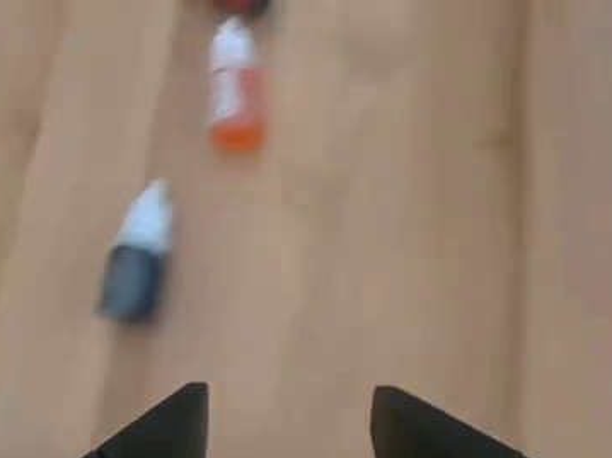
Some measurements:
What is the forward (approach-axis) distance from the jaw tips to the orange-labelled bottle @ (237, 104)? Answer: Approx. 10.9 cm
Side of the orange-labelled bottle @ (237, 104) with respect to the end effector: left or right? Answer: Left
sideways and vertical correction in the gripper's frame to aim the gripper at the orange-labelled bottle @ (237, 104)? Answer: Left: 1.5 cm, up: 5.4 cm
